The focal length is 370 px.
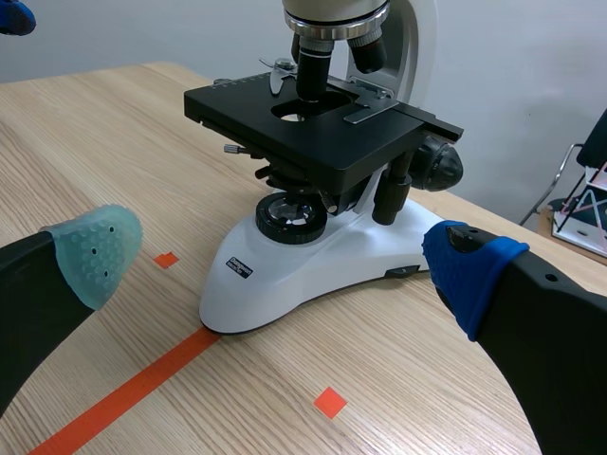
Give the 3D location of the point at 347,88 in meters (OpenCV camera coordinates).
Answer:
(0.032, -0.114, 0.309)

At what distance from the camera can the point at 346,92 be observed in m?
0.30

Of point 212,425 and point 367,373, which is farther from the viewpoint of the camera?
point 367,373

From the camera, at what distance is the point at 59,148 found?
0.52m

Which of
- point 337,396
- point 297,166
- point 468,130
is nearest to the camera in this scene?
point 297,166

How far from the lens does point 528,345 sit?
0.256 feet

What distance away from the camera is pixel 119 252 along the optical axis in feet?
0.34

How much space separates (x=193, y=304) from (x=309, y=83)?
0.22 metres

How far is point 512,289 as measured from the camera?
0.273 ft

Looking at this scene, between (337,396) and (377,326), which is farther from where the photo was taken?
(377,326)

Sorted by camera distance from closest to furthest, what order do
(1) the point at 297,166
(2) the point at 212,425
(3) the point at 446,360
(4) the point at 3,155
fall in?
1. (1) the point at 297,166
2. (2) the point at 212,425
3. (3) the point at 446,360
4. (4) the point at 3,155

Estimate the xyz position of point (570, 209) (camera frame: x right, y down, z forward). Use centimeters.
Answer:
(79.6, -5.1, 111.9)

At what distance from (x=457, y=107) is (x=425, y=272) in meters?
1.06

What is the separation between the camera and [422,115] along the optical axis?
0.28 m

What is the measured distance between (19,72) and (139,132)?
77.8 centimetres

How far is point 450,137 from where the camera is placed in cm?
27.2

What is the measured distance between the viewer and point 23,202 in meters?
0.42

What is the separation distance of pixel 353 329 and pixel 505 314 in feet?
0.91

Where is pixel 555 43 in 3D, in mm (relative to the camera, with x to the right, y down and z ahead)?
(761, -566, 1134)

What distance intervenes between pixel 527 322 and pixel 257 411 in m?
0.25

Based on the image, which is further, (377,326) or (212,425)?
(377,326)

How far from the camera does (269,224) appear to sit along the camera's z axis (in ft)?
1.05

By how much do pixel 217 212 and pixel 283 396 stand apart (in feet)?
0.80
